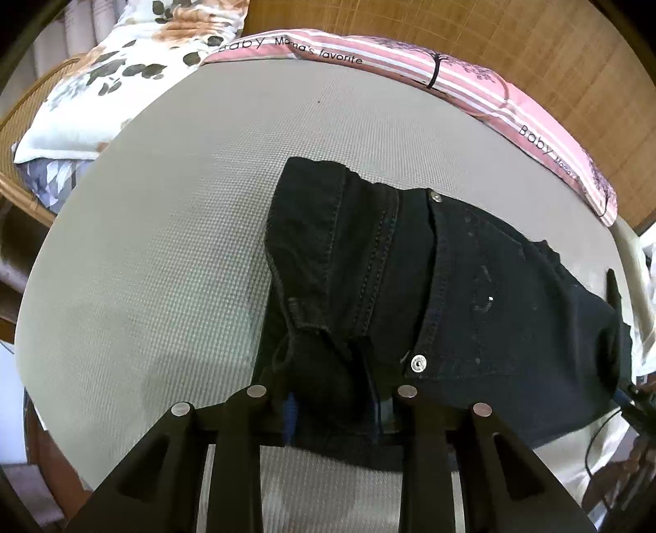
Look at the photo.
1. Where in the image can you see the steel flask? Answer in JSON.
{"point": null}
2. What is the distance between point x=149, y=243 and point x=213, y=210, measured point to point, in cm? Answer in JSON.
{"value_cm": 6.2}
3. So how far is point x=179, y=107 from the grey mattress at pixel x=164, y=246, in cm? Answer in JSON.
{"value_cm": 22.9}
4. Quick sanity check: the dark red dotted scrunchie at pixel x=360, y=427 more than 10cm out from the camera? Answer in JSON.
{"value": null}
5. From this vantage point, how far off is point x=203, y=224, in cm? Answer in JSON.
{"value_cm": 18.2}
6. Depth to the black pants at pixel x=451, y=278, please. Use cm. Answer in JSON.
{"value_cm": 14.5}
